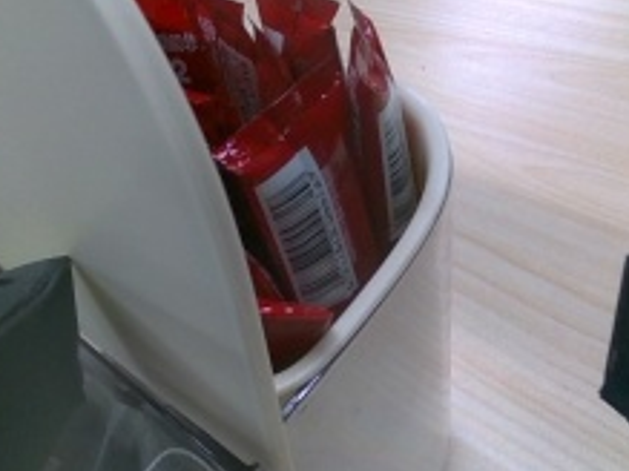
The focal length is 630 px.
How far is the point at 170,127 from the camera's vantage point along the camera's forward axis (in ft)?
0.201

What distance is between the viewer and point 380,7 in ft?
1.353

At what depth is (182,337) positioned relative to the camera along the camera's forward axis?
8.8 centimetres

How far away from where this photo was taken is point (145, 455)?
124 millimetres

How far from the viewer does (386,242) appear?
13.0 cm

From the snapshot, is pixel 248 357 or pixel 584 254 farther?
pixel 584 254

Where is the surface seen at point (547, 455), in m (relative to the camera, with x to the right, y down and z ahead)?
(0.077, 0.073, 0.209)

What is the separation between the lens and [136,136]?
2.29 inches

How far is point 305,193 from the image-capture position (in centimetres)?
10.4

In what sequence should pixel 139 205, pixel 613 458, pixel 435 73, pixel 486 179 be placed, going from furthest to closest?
pixel 435 73
pixel 486 179
pixel 613 458
pixel 139 205

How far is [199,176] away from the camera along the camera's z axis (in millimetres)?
65

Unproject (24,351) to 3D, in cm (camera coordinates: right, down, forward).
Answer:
(-3.6, 1.4, 7.5)

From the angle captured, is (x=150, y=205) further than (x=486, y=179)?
No

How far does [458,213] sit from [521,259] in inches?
1.45

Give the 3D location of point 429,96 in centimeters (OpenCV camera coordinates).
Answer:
(6.2, -7.5, 34.3)

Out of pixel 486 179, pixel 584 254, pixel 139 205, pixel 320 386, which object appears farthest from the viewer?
pixel 486 179

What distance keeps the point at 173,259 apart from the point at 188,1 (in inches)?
3.70

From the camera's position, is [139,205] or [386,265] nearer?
[139,205]

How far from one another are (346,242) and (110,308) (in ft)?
0.152

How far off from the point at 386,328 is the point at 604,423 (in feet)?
0.470

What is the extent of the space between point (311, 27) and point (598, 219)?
0.194 meters

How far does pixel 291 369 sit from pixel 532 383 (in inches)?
6.30

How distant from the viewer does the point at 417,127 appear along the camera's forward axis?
0.122m
